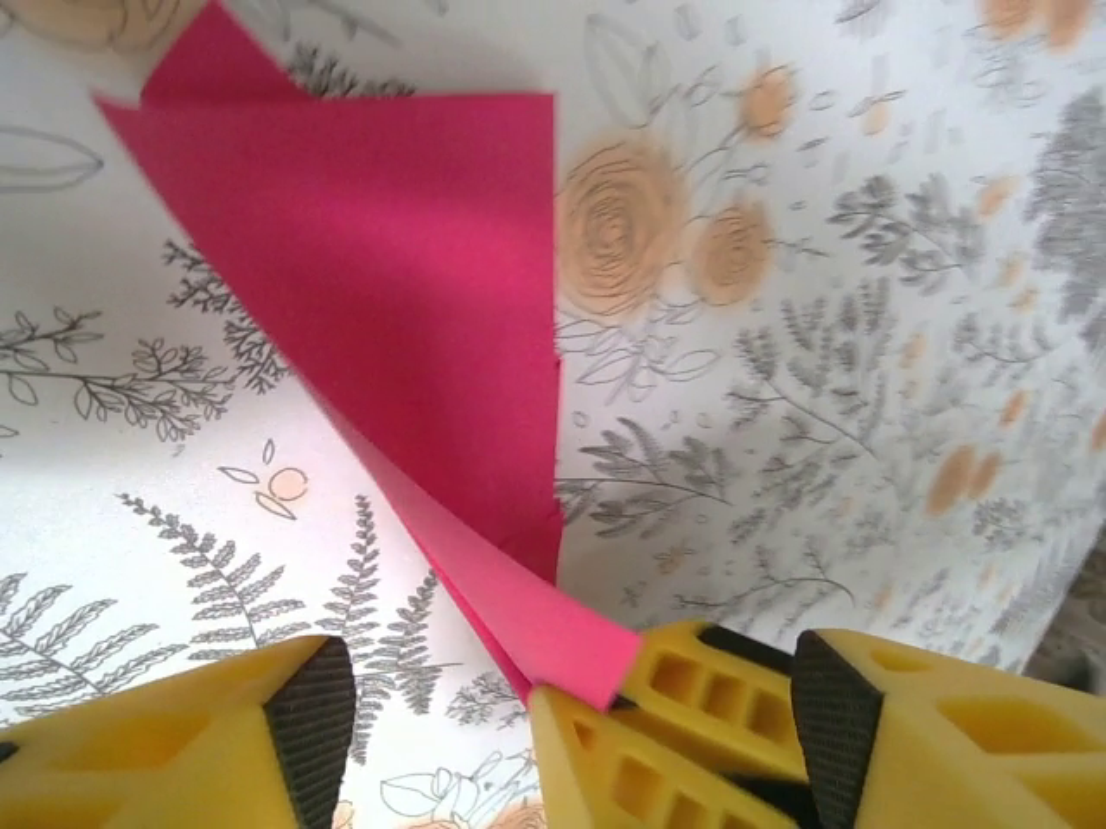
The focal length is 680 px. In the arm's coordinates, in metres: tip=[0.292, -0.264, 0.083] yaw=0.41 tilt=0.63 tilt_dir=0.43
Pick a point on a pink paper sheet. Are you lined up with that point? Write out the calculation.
Pink paper sheet: pixel (377, 232)
Where the gripper would land if lowered vertically: (391, 480)
Offset right in the picture ~ 0.005 m, ignoring height (the point only appears left of the landing spot because of the viewpoint)
Offset up in the picture ~ 0.049 m
Picture right, in the arm's axes = (cos(yaw), sin(yaw)) = (cos(0.41), sin(0.41)) = (0.917, 0.399)
Picture up, in the arm's axes = (-sin(yaw), cos(yaw)) = (-0.399, 0.917)
Move = offset right * picture right + offset up * picture up = 0.005 * (0.917, 0.399) + 0.049 * (-0.399, 0.917) = (-0.015, 0.047) m
New position = tip + move = (0.292, -0.264) + (-0.015, 0.047) = (0.277, -0.217) m
Length of the move = sqrt((-0.015)**2 + 0.047**2) = 0.049 m
Lined up (within 0.02 m)? 0.049 >= 0.02, so no
